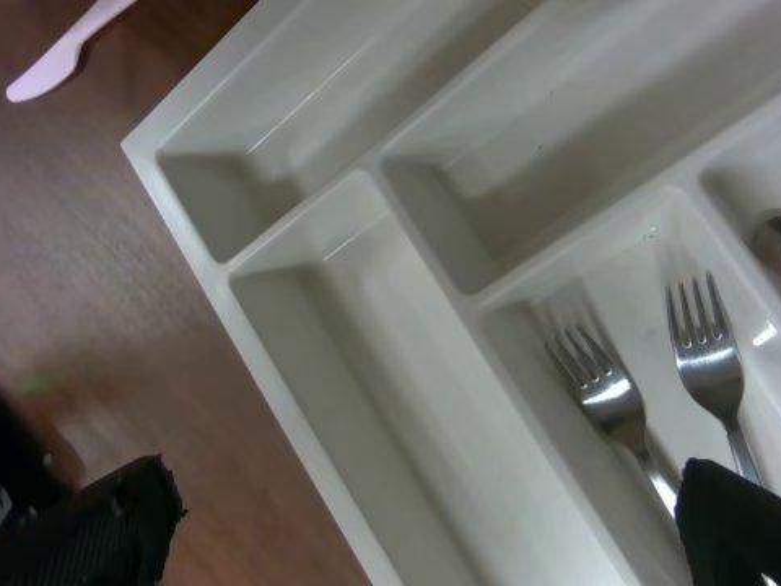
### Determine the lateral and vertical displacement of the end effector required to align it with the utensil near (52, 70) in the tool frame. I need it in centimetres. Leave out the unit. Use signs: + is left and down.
(+25.8, -6.0)

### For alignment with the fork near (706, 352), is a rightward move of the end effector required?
yep

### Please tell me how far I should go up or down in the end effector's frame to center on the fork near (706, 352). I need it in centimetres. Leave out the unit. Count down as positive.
+5.4

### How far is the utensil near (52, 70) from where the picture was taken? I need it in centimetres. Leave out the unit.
36.3

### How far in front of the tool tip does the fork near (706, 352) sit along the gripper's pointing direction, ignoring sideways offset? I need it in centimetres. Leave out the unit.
13.6

